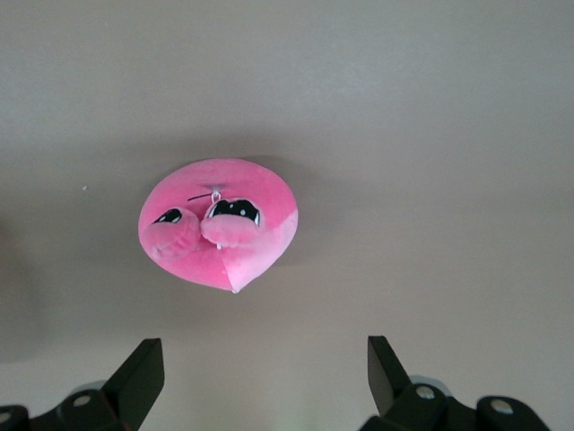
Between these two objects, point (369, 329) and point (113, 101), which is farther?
point (369, 329)

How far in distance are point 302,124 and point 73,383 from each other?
1.849 ft

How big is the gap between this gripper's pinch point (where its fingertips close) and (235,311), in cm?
39.6

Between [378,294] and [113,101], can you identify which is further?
[378,294]

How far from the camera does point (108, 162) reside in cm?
46.7

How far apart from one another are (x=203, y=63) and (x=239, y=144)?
108 mm

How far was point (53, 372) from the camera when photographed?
567 millimetres

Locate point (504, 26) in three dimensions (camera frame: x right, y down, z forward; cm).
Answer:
(27.0, -23.9, 43.1)

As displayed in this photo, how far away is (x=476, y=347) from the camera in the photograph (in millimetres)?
578

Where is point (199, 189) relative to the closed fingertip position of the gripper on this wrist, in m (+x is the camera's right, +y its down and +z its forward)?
(-0.084, -0.088, 0.203)

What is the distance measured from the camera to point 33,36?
1.371 feet

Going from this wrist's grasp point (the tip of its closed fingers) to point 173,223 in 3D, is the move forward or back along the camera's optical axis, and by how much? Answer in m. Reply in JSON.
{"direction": "forward", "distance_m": 0.148}

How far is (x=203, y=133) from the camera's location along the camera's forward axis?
460 millimetres

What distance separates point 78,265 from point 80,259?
1.1cm

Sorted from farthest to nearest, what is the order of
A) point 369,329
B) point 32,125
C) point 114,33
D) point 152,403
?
point 369,329 > point 32,125 > point 114,33 > point 152,403

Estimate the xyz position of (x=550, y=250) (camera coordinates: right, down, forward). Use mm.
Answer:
(402, 51, 529)

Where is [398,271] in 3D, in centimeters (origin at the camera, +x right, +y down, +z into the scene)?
(16.8, 8.4, 53.1)

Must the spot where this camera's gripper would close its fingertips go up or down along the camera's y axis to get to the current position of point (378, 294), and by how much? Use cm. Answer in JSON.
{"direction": "down", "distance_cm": 6.1}

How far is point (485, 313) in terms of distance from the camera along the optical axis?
0.56 metres

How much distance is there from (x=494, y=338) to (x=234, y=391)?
44.8 centimetres

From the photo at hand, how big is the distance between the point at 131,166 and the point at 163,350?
30.0 cm

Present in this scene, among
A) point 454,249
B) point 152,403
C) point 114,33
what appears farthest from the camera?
point 454,249

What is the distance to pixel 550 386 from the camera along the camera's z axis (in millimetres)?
609

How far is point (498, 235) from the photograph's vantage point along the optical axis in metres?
0.52

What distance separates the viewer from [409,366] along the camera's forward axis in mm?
587

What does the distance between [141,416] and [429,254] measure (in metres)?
0.48

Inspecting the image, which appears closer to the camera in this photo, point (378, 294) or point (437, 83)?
point (437, 83)
